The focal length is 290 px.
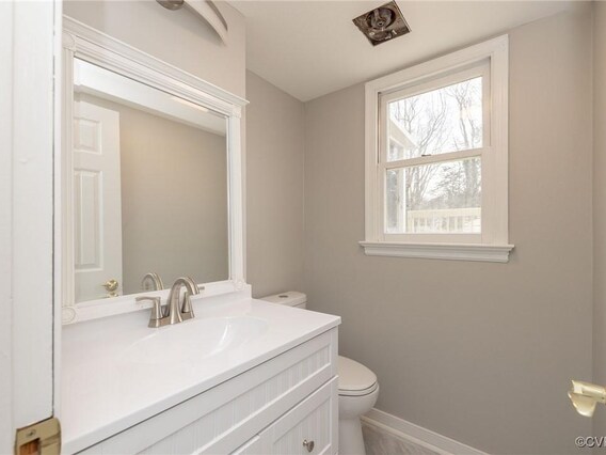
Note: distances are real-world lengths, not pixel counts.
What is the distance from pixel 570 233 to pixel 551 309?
363 mm

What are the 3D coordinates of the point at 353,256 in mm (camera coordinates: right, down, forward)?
(349, 202, 1968)

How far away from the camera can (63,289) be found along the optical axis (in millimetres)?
825

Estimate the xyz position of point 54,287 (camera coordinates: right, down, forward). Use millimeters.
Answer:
(-313, 76, 357)

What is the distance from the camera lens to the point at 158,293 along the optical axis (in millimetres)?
1072

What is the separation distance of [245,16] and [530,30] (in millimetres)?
1383

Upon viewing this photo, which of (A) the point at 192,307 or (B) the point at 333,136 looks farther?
(B) the point at 333,136

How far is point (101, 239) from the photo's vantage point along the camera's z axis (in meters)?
0.96

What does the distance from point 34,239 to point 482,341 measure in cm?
183

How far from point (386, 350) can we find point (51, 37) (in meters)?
1.98

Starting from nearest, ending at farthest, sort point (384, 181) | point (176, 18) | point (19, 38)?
point (19, 38) → point (176, 18) → point (384, 181)

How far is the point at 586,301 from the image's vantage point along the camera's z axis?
128 centimetres

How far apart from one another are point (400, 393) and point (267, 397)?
130 centimetres

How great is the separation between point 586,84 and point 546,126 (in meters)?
0.20

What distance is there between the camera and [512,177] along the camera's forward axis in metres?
1.44

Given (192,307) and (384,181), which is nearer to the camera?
(192,307)

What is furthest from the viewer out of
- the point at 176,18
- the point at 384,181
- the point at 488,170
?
the point at 384,181

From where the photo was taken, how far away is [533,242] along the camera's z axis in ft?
4.56

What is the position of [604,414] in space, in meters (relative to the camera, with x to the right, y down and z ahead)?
(1.17, 0.72, 1.11)

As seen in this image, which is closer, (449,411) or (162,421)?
(162,421)

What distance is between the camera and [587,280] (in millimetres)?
1282

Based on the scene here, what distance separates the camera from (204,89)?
122 cm

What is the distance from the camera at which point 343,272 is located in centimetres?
201
